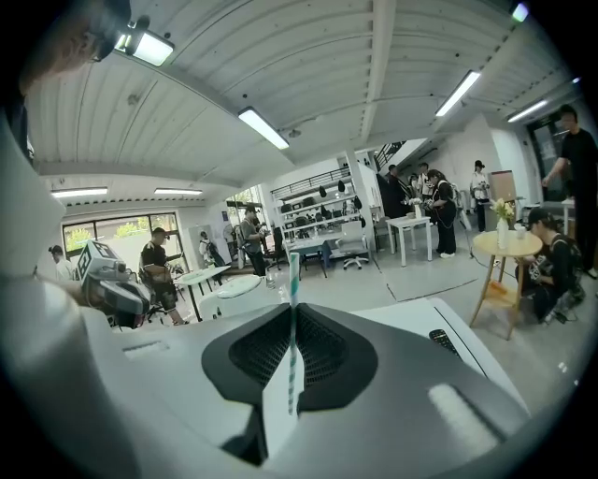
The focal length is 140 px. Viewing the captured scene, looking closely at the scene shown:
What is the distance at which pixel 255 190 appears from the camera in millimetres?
5062

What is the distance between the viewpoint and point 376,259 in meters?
2.668

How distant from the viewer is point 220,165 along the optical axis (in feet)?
9.098

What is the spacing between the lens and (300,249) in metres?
2.580

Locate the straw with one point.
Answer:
(292, 281)

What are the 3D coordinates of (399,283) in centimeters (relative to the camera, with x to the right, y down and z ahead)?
(139.9, 65.2, 164.7)

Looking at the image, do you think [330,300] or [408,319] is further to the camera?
[330,300]

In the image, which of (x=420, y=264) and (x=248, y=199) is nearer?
(x=420, y=264)

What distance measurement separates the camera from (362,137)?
113.14 inches

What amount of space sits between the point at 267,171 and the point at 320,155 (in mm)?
1596

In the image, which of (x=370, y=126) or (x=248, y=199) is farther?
(x=248, y=199)

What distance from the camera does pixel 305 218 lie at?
138.05 inches

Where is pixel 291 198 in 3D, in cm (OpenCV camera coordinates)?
(-14.2, -99.9, 370.3)

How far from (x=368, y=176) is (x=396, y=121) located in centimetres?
255.6

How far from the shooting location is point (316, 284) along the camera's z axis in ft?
7.795

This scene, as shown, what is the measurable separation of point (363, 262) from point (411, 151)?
4259 millimetres

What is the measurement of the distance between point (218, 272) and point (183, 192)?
7.822 ft

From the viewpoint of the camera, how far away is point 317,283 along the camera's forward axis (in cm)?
244.6
